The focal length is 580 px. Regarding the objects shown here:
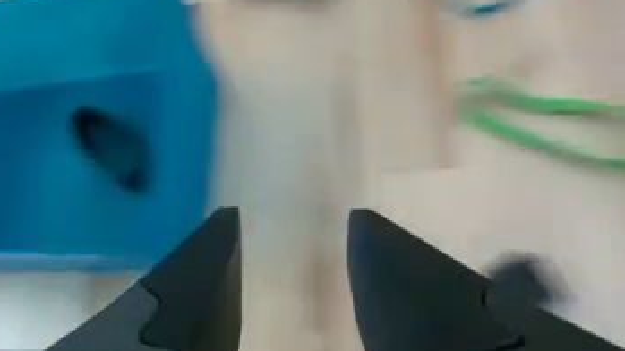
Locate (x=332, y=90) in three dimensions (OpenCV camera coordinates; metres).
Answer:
(0.008, -0.040, 0.274)

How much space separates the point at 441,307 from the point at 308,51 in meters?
0.226

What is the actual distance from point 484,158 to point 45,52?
225 millimetres

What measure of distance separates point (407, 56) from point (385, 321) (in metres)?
0.199

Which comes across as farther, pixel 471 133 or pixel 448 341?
pixel 471 133

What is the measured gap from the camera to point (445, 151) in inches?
9.87

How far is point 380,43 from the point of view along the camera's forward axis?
275 mm

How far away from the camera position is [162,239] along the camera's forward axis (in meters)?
0.224

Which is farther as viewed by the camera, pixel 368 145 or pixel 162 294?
pixel 368 145

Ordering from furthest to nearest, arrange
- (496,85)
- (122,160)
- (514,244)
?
1. (122,160)
2. (496,85)
3. (514,244)

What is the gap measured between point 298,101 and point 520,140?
0.098 metres

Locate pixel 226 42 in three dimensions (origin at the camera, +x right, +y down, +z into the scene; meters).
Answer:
(-0.046, -0.070, 0.298)

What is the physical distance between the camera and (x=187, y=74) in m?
0.241

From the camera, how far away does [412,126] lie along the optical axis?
0.258 meters

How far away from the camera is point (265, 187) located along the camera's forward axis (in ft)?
0.869

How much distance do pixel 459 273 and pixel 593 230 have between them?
6.59 inches

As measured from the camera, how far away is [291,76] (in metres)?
0.281

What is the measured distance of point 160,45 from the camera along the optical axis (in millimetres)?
282

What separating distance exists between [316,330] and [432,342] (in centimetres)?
17.1

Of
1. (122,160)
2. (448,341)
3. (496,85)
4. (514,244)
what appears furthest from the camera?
(122,160)

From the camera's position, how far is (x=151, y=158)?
11.13 inches

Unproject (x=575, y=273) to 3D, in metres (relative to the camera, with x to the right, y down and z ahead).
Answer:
(0.094, 0.035, 0.224)
